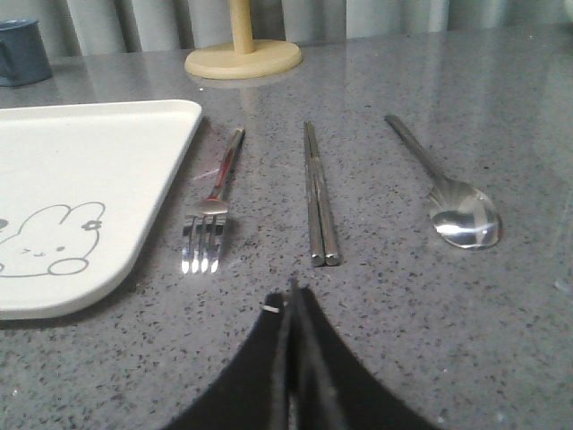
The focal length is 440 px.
The distance from the camera to the tray at (81,179) exceeds that to the silver fork at (212,206) by 0.07 m.
The distance from the camera to the spot at (415,116) exceeds that to the spoon at (448,193) by 0.11 m.
The distance from the camera to the spot at (194,218) exceeds that to the spot at (62,335) by 0.05 m.
The distance from the camera to the spot at (324,276) exceeds that to the spot at (555,329) by 0.04 m.
The spot at (418,25) and the spot at (255,235) differ in depth, and the closer of them is the spot at (255,235).
The spoon at (448,193) and the silver fork at (212,206) are 0.14 m apart.
Taking depth into account, the tray at (81,179) and the spot at (194,218) are 0.12 m apart.
